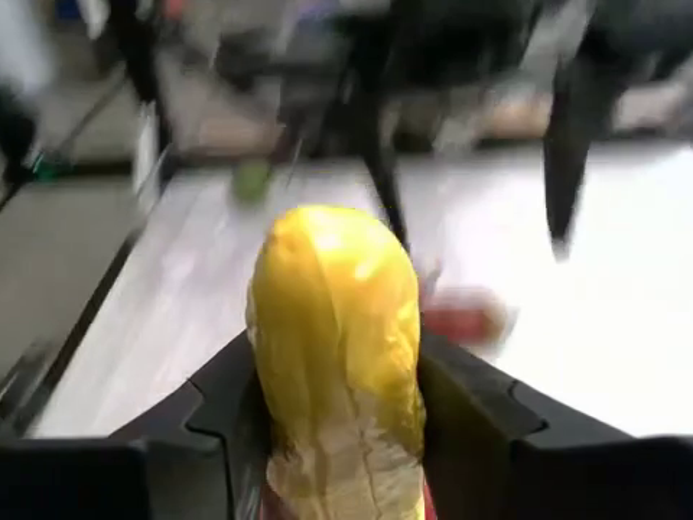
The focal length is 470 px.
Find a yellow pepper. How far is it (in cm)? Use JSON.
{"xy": [337, 347], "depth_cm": 7.3}
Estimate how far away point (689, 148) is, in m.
0.627
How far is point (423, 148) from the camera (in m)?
0.685
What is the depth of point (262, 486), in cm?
8.9
